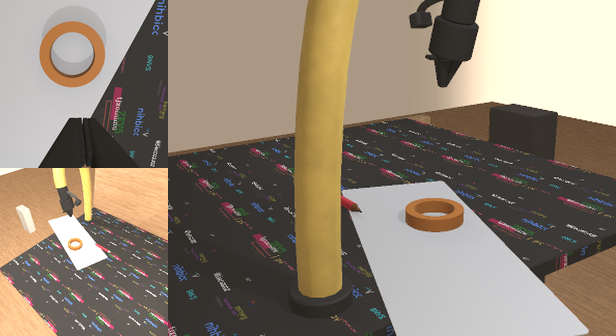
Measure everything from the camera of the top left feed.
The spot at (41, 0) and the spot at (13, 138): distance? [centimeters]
26.8 cm.
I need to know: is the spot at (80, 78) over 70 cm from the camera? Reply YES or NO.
NO.
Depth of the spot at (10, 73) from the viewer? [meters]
0.350 m.
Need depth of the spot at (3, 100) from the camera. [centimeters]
36.3 cm.
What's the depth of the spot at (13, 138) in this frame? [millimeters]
385 mm.
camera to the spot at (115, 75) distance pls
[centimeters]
36.1 cm.
